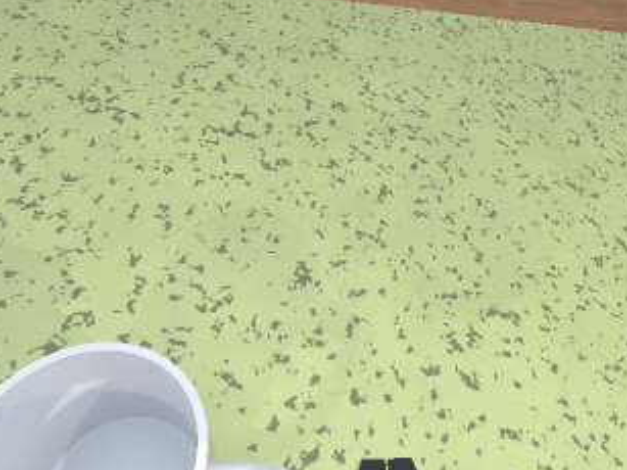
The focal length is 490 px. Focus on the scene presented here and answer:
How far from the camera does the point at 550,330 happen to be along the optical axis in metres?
0.302

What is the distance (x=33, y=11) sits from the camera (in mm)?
407

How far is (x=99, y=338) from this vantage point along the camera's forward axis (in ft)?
0.855

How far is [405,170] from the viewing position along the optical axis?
1.198 feet

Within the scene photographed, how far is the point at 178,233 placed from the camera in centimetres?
30.4
